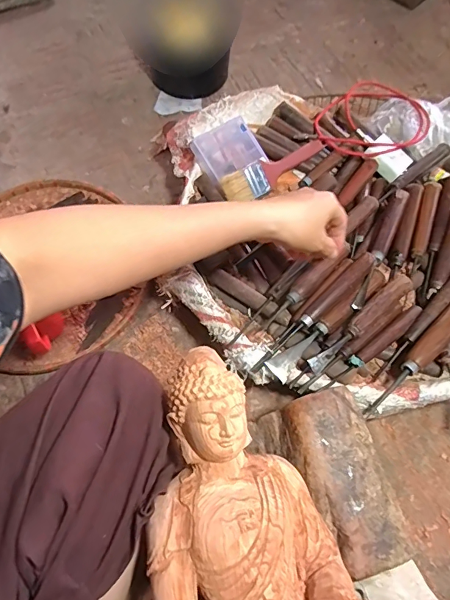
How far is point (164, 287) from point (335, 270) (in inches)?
8.42

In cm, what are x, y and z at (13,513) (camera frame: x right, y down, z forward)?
(-15.8, 16.0, 30.9)

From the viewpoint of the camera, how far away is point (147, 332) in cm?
57.4

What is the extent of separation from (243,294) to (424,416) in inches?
10.55

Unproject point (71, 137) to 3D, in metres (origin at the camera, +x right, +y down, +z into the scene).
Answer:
(-0.266, -0.280, 0.747)

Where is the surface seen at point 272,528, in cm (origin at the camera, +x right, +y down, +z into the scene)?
(3.6, 17.5, 31.9)

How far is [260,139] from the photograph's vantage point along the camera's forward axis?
652 millimetres

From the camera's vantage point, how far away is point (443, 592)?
432mm

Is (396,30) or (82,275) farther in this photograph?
(396,30)

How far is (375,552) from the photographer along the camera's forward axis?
0.37 meters

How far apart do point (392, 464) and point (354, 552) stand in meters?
0.15

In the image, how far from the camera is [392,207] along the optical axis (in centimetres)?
56.1

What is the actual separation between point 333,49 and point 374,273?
585mm

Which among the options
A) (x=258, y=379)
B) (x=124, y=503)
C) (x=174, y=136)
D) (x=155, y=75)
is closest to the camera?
(x=124, y=503)

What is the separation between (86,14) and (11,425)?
92.2 cm

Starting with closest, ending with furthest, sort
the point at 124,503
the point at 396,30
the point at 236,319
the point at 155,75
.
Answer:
the point at 124,503
the point at 236,319
the point at 155,75
the point at 396,30

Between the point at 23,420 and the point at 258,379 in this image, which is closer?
the point at 23,420

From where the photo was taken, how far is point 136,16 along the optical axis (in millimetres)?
922

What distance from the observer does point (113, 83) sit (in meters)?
0.82

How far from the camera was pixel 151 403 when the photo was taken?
363mm

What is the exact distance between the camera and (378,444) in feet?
1.65

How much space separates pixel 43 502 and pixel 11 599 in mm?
82

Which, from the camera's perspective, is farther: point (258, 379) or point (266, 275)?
point (266, 275)
